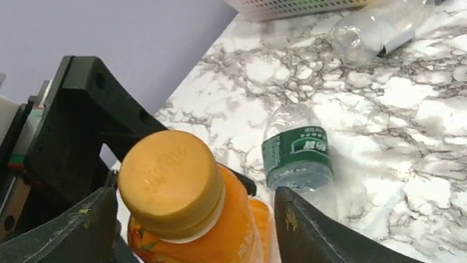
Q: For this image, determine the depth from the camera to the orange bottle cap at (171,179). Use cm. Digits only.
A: 15.0
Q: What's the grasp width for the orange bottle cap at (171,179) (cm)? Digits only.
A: 3.8
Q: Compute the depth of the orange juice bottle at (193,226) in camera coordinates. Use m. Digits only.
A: 0.152
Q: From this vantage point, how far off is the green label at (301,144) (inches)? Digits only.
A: 16.7
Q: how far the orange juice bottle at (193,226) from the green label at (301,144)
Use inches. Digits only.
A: 11.6
